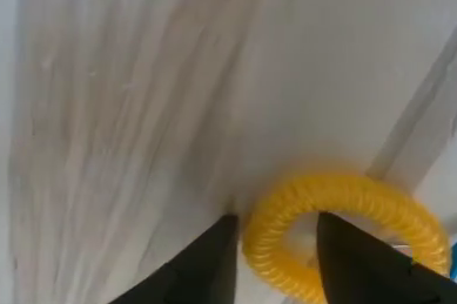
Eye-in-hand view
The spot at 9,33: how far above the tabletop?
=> It's 0.0 cm up.
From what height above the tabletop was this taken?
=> The camera is at 8.0 cm.
